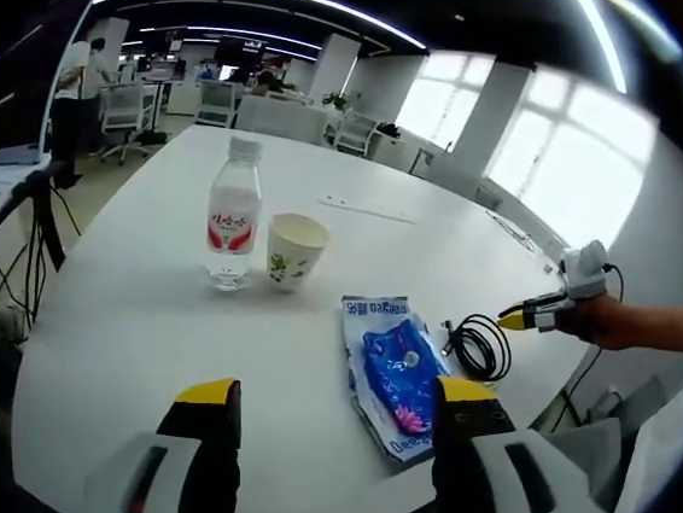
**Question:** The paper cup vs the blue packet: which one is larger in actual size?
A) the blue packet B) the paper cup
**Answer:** A

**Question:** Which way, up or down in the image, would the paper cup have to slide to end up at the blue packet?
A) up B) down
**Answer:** B

